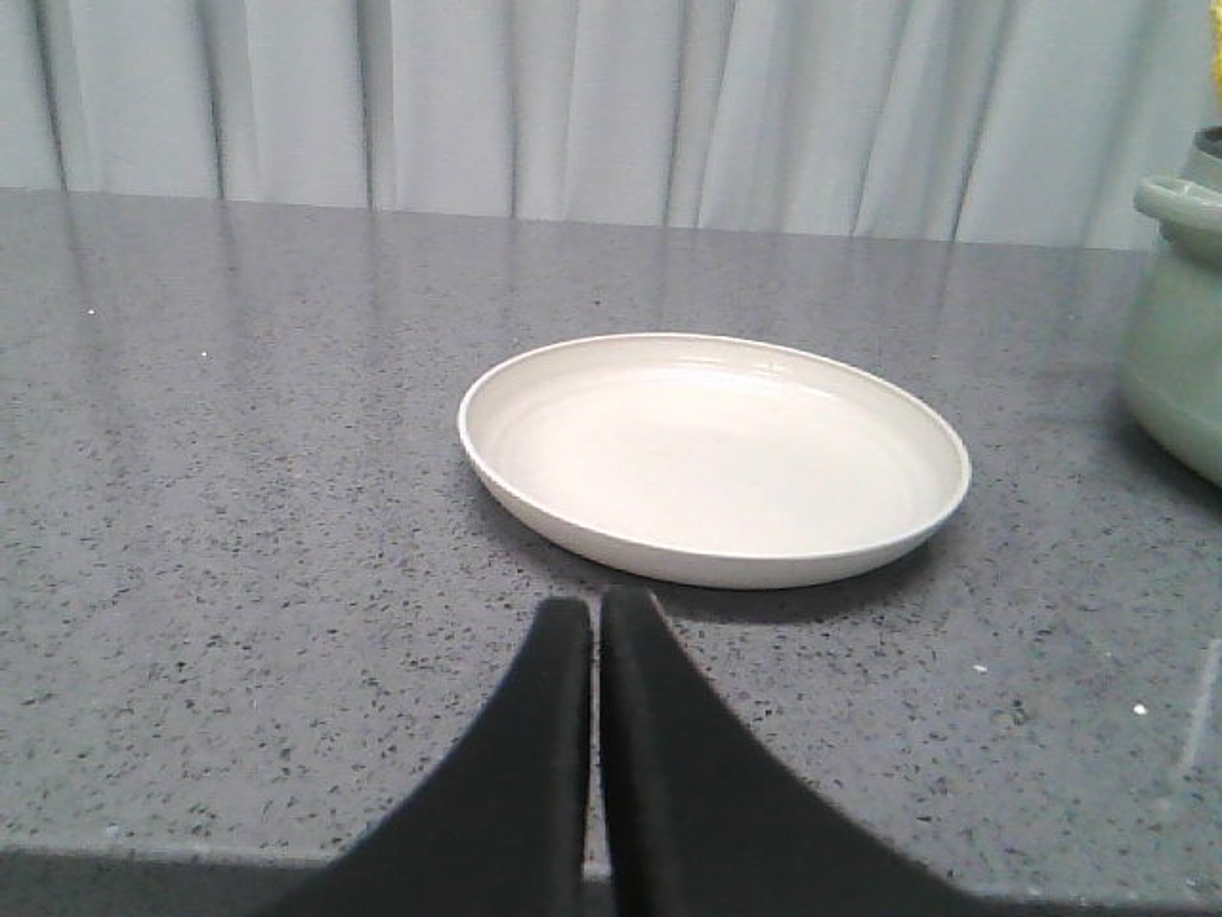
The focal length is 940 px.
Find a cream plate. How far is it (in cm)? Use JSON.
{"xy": [716, 453], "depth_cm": 39.7}
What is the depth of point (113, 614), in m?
0.292
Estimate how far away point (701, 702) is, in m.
0.088
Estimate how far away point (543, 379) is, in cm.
42.8
